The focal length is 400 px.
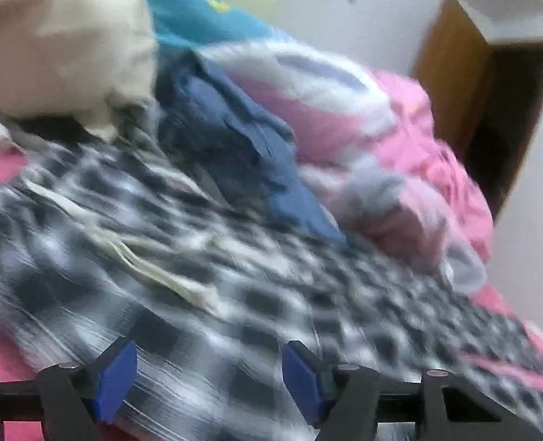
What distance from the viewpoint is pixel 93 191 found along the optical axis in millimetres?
372

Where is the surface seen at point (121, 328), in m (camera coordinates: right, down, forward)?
(-0.074, 0.054, 0.188)

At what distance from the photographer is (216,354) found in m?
0.212

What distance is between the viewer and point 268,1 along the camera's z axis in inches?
80.67

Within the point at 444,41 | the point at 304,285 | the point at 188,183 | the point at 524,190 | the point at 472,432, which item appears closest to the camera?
the point at 472,432

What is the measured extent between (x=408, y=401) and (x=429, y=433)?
21 millimetres

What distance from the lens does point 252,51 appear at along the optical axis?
652 millimetres

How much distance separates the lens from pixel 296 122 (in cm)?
70.8

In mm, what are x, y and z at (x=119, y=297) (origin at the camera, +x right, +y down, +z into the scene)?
(-84, 42, 210)

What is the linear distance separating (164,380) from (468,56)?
3013 millimetres

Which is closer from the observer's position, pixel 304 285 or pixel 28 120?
pixel 304 285

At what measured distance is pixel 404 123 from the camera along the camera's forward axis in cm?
99.5

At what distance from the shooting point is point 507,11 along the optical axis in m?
2.526

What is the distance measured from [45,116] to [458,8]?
2.711m

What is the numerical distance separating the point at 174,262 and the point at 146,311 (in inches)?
3.90

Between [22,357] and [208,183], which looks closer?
[22,357]

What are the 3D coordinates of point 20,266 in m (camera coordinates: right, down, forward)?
(-0.123, 0.021, 0.171)

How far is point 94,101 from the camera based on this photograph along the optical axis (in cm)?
43.1

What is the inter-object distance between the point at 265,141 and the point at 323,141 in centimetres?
19.9

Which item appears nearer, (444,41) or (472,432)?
(472,432)

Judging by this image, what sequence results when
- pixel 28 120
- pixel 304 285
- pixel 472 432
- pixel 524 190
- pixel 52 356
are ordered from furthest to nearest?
pixel 524 190 > pixel 28 120 > pixel 304 285 > pixel 52 356 > pixel 472 432

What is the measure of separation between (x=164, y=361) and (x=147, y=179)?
33.6 cm

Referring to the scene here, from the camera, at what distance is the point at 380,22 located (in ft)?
8.300
